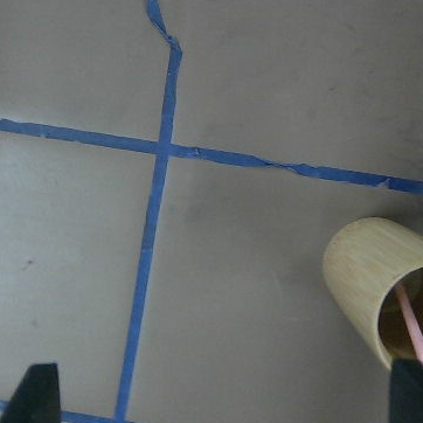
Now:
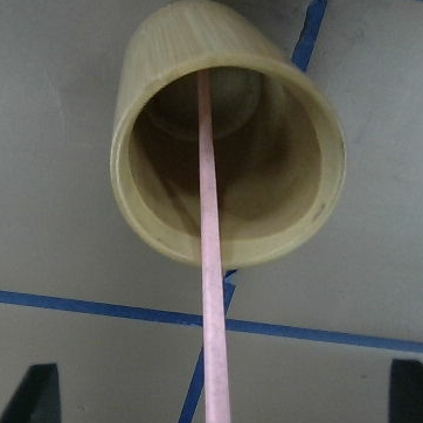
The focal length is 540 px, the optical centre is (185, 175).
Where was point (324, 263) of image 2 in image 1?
out of view
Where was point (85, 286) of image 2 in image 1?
out of view
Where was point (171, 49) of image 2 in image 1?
[394, 255]
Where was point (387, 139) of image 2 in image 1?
out of view
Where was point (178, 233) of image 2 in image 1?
hidden
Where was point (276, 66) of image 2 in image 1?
out of view
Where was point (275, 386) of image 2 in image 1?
out of view
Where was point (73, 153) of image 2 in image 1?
[286, 325]
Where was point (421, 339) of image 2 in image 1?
out of view
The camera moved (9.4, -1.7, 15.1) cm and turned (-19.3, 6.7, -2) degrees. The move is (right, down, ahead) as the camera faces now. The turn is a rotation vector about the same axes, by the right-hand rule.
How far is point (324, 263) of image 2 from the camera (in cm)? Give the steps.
In image 1: out of view, so can't triangulate
Depth by eye ≈ 36.2 cm
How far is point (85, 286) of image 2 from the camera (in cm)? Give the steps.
In image 1: out of view, so can't triangulate
Depth by eye ≈ 35.6 cm
